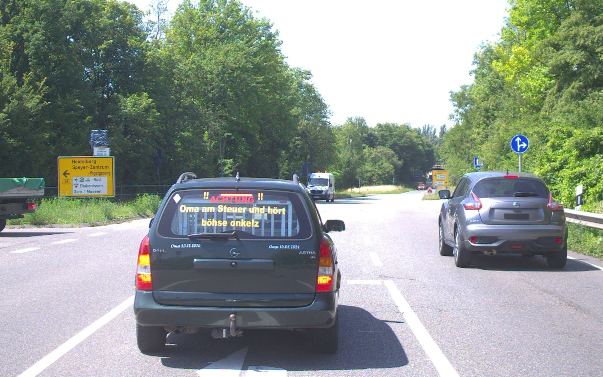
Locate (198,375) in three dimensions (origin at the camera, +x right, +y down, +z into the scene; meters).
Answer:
(-0.76, 1.42, 8.06)

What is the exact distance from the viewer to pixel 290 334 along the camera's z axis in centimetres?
816

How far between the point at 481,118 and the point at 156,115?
22515mm

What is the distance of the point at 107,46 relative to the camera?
63032 mm

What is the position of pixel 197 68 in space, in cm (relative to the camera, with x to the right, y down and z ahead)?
(-736, -830, 7777)

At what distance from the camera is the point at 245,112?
255 ft

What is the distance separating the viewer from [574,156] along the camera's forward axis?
3538 centimetres

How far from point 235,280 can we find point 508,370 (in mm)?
2247

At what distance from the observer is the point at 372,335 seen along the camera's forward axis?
33.3 feet

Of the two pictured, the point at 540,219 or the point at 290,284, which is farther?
the point at 540,219

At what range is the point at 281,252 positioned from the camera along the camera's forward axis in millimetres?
8106

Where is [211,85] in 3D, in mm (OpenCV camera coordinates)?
(-6325, -7053, 77457)

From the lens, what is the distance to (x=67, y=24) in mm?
57713

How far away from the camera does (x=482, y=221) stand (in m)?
16.2

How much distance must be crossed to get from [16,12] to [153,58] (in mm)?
9837

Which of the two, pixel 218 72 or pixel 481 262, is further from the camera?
pixel 218 72

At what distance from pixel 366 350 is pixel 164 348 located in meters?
1.83

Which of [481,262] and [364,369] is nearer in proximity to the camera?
[364,369]

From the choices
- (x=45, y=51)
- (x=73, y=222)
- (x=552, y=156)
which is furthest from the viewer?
(x=45, y=51)

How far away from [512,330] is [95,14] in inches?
2082

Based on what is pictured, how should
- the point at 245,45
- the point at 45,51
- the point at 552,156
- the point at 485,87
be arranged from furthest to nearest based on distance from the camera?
the point at 245,45 → the point at 485,87 → the point at 45,51 → the point at 552,156

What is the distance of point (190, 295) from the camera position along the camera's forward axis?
8091 mm

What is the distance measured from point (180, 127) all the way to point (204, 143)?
271 cm
